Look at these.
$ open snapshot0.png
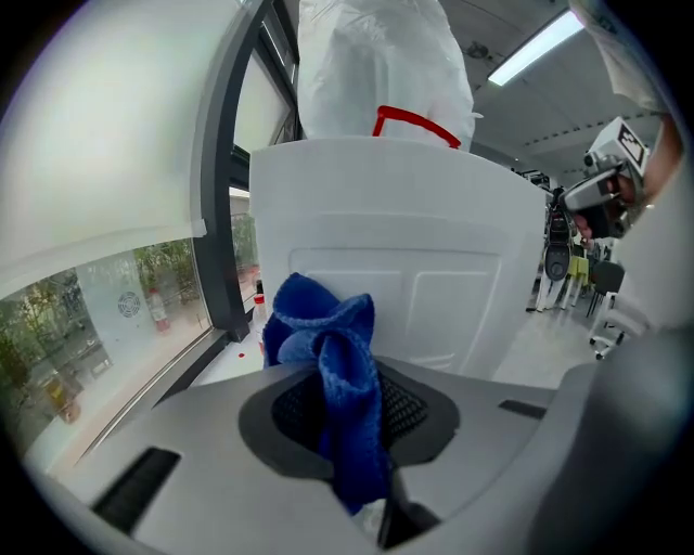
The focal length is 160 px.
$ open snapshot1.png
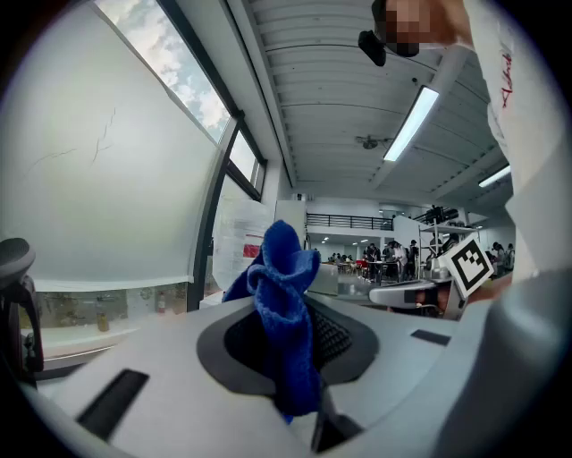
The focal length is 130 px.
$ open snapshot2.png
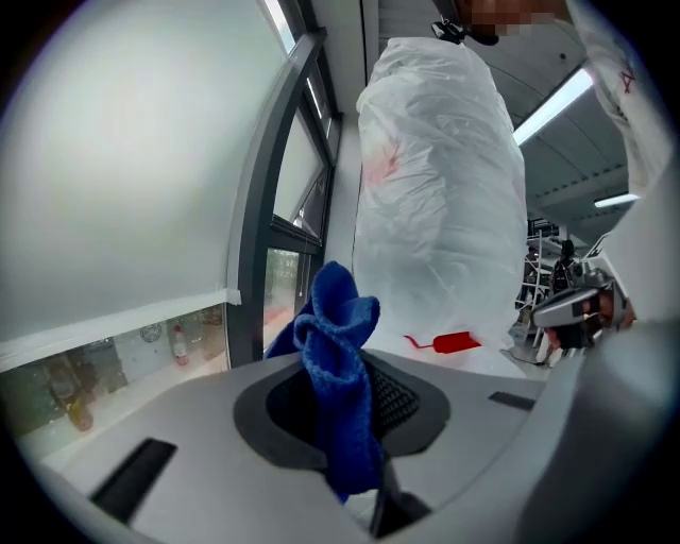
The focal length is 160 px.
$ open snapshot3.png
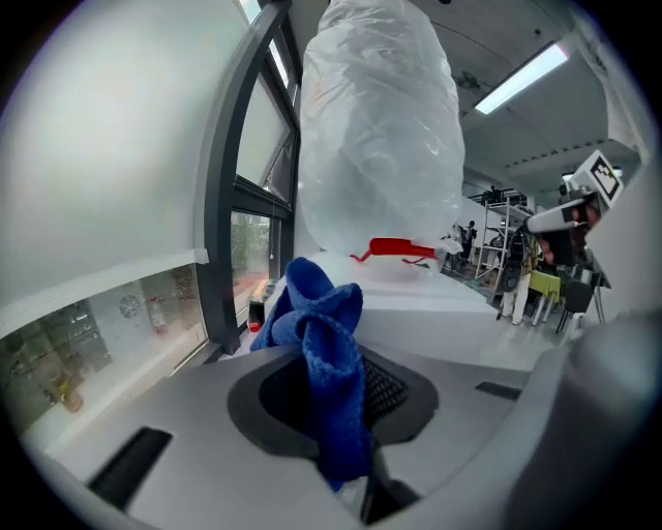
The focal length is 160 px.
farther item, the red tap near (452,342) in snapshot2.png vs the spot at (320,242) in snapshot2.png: The spot at (320,242) in snapshot2.png.
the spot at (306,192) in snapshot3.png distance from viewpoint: 18.9 cm.
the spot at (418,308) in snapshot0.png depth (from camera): 12.2 cm.
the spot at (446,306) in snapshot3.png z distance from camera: 13.9 cm.
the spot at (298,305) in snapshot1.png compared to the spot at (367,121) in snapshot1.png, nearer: The spot at (298,305) in snapshot1.png.
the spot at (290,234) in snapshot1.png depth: 12.1 cm.
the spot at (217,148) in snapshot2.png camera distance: 34.9 cm.
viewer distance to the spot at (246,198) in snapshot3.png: 66.4 cm.
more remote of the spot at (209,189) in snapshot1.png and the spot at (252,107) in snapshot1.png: The spot at (252,107) in snapshot1.png.
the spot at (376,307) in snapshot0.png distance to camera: 12.1 cm.
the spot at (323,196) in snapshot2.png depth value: 135.4 cm.
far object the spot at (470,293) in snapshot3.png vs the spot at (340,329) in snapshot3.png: The spot at (470,293) in snapshot3.png.
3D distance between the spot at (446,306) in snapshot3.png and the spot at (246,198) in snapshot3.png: 82.7 cm.
